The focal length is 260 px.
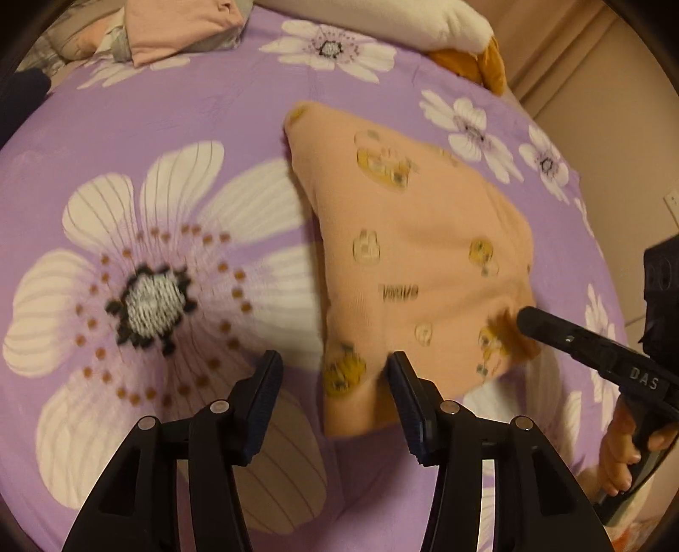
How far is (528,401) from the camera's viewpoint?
0.160 meters

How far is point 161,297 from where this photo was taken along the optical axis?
109 millimetres

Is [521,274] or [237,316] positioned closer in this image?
[237,316]

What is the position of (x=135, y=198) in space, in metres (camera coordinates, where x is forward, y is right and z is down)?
(0.122, -0.132, -0.059)

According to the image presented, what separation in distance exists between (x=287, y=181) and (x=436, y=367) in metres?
0.152

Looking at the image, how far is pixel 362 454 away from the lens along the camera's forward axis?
111mm

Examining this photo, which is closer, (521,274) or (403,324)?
(403,324)

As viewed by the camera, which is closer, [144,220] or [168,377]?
[168,377]

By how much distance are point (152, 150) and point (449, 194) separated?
22.2 cm

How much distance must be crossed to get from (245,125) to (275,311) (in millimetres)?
167

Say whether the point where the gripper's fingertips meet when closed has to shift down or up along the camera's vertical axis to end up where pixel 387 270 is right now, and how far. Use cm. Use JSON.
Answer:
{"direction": "up", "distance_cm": 4.4}

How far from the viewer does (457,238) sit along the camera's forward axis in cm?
15.3

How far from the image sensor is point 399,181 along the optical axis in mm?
141

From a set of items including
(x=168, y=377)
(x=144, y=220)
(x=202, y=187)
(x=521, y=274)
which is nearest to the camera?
(x=168, y=377)

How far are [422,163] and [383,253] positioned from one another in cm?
8.1

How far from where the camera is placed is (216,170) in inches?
5.94

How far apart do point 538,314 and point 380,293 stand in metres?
0.110

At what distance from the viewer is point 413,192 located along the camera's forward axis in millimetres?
143

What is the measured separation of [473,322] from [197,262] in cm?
17.1

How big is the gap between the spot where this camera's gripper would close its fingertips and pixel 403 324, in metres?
0.038

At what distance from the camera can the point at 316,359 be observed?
12.4 cm

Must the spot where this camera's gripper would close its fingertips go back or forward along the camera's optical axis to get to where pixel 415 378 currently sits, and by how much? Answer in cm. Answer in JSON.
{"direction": "back", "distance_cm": 3.6}

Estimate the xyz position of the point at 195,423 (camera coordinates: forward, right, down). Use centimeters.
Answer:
(6.4, -4.5, 4.1)

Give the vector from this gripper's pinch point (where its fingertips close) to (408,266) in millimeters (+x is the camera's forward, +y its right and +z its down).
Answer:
(4, 36, -47)

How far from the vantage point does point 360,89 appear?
0.279m

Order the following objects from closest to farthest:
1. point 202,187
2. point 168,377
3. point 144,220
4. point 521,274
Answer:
point 168,377 < point 144,220 < point 202,187 < point 521,274

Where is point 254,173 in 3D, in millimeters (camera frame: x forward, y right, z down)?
(160, -58, -80)
